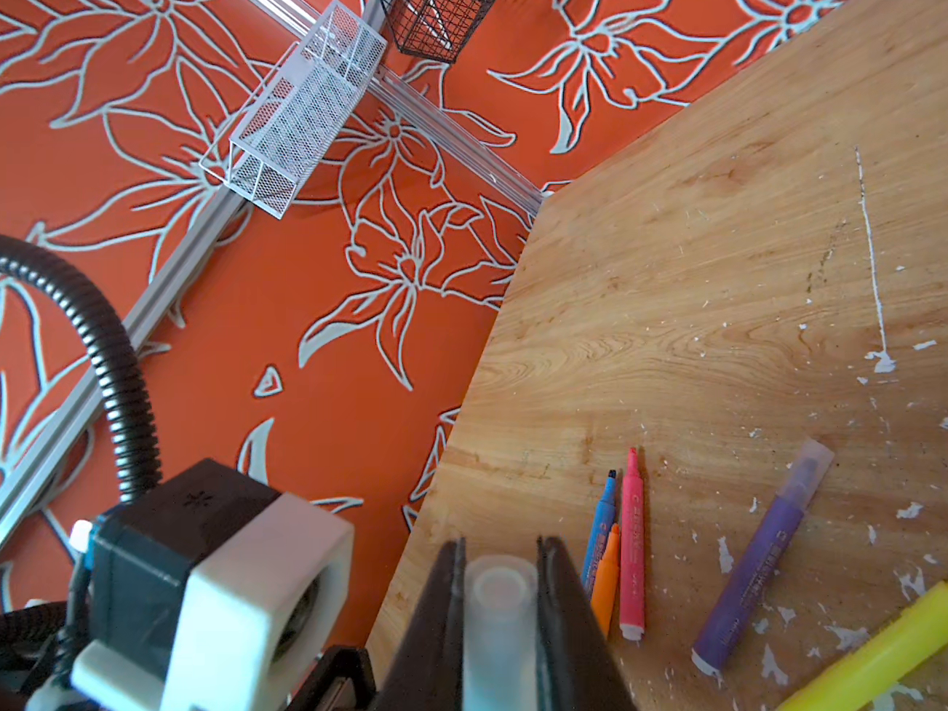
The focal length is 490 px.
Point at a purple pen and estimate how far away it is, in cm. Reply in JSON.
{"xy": [734, 609], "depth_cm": 26.8}
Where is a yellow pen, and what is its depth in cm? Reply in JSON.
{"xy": [943, 612], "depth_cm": 19.9}
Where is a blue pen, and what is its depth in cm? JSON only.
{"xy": [603, 521], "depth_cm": 37.8}
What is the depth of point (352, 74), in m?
0.760
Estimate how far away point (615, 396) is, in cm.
45.7
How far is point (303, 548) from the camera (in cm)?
10.9
